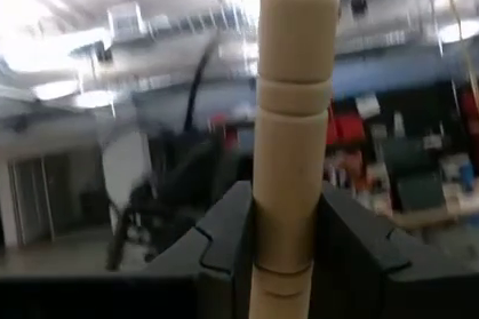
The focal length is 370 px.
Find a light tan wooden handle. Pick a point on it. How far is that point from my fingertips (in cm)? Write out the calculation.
Where the fingertips would meet: pixel (278, 195), depth ~ 10.9 cm
Light tan wooden handle: pixel (293, 142), depth ~ 8.3 cm
Ahead = object depth - fingertip depth = 8.3 - 10.9 = -2.6 cm
Right of the fingertips ~ 0.1 cm
Down from the fingertips ~ -1.6 cm
Straight-line distance = sqrt(ahead**2 + right**2 + down**2) = sqrt((-2.6)**2 + 0.1**2 + (-1.6)**2) = 3.1 cm
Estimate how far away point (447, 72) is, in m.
4.687
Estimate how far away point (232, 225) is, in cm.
7.5
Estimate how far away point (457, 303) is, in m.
0.041
